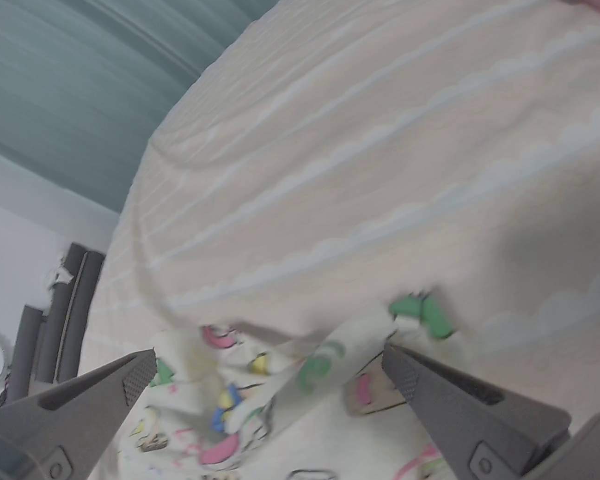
<question>Tell me how far into the scene pixel (242, 359) sits, measured from the camera.
A. 26.3 centimetres
B. 14.5 centimetres</question>
<answer>B</answer>
<question>Next: pixel (471, 255) or pixel (285, 24), which is closer to the camera?
A. pixel (285, 24)
B. pixel (471, 255)</question>
<answer>B</answer>
<question>depth from camera for pixel (289, 112)
A. 18.5 centimetres
B. 26.6 centimetres</question>
<answer>B</answer>
<question>In this picture, how far from the camera is pixel (384, 73)?
A. 9.4 centimetres
B. 19.4 centimetres</question>
<answer>B</answer>
